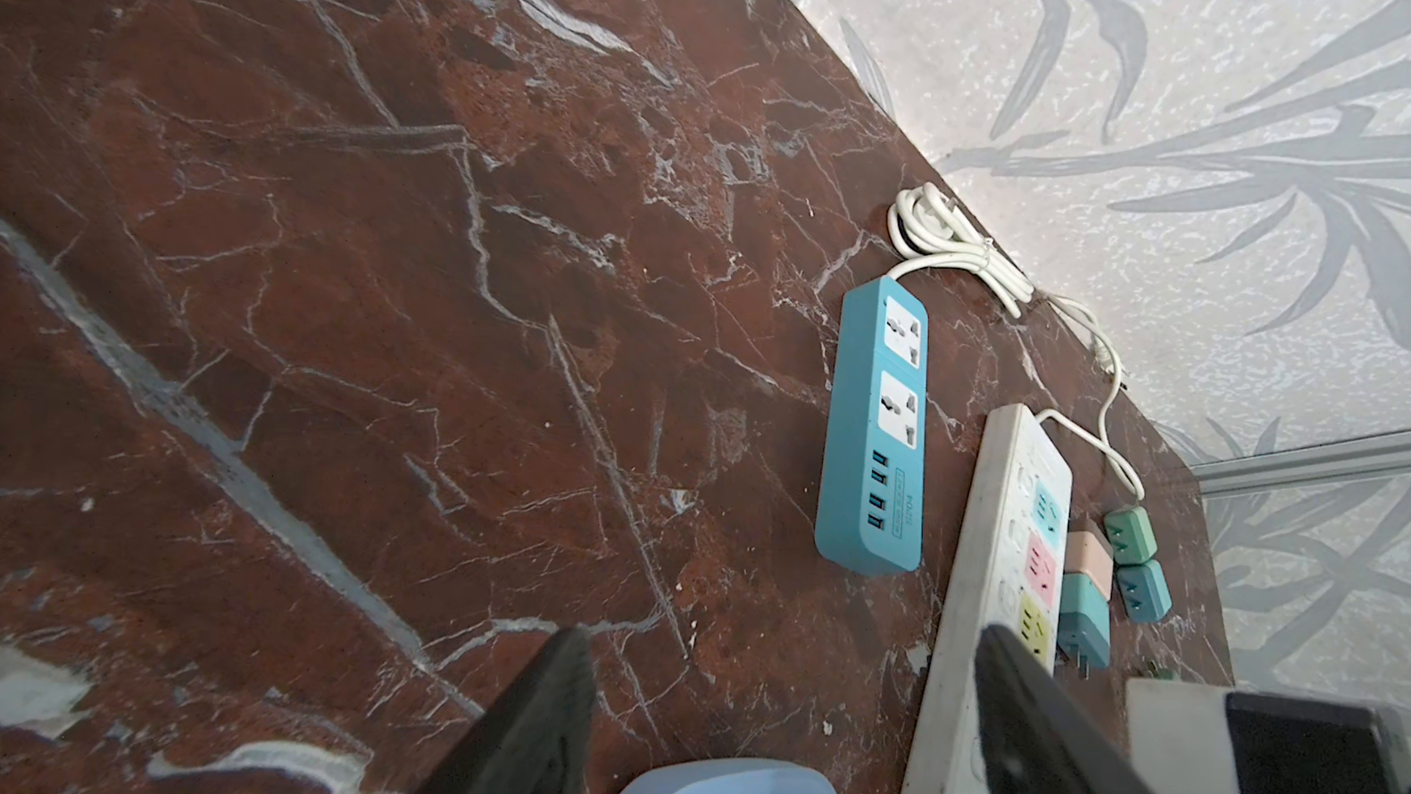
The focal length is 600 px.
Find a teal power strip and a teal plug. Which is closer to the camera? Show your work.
Teal power strip: pixel (873, 450), depth ≈ 31.8 cm
Teal plug: pixel (1129, 532), depth ≈ 54.2 cm
Compare the depths: 31.8 < 54.2
Closer to the camera: teal power strip
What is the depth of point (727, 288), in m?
0.324
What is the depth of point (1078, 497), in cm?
53.8
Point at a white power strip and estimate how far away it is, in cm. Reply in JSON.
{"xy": [1004, 588], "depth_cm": 35.8}
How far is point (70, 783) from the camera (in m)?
0.137
